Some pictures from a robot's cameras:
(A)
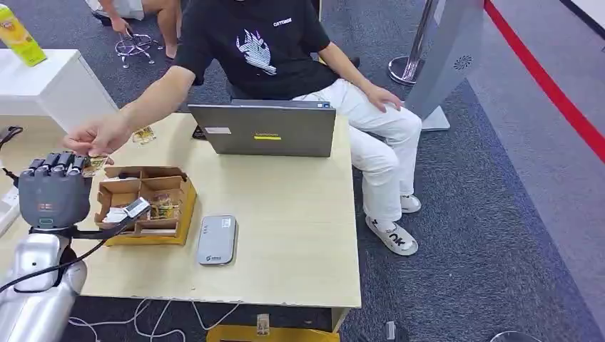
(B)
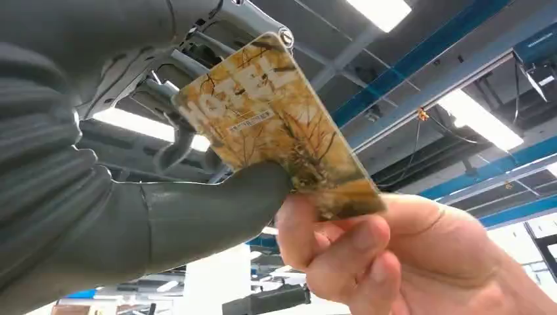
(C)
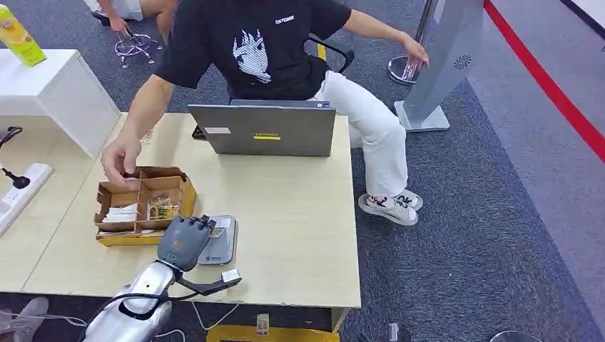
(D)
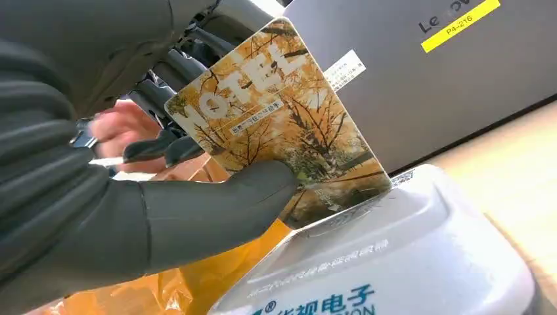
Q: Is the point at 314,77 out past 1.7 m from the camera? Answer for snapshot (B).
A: yep
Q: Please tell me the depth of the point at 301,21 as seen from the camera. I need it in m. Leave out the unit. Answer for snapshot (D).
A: 0.34
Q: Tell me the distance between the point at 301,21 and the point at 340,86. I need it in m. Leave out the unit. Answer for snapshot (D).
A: 0.09
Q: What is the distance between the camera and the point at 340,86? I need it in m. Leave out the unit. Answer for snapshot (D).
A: 0.35
